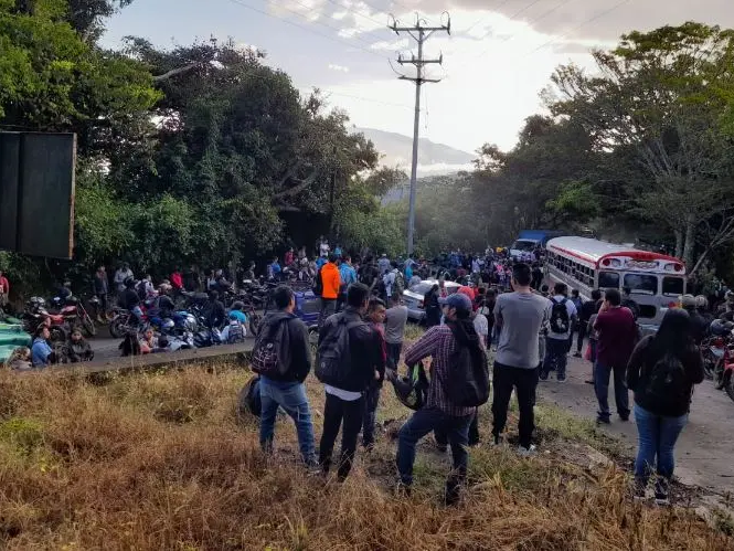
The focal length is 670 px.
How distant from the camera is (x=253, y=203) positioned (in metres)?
22.4

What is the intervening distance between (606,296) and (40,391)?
6.25 m

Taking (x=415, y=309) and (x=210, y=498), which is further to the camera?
(x=415, y=309)

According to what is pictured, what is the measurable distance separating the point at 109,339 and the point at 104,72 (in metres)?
7.00

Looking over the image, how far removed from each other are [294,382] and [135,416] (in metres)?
1.58

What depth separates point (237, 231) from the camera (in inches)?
872

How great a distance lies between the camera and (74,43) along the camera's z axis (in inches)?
619

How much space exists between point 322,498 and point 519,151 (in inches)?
1456

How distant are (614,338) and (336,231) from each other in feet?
73.1

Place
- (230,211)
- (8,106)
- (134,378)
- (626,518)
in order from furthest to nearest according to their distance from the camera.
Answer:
(230,211)
(8,106)
(134,378)
(626,518)

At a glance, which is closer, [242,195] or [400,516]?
[400,516]

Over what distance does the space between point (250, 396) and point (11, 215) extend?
2444mm

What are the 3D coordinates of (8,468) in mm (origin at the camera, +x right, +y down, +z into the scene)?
(-2367, 1275, 4471)

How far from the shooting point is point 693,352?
4933 millimetres

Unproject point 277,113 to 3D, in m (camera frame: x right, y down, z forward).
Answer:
(-3.21, -5.84, 24.08)

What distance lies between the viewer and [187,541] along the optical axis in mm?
3697

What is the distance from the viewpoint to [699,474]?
6399 millimetres

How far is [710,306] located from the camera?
20117 millimetres

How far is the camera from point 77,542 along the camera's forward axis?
3616mm

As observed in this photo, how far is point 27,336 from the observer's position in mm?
10378

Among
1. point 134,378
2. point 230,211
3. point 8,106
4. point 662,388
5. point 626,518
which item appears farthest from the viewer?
point 230,211

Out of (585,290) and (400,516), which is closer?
(400,516)

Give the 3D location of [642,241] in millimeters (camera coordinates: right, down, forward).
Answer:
(12267, -1522, 29305)
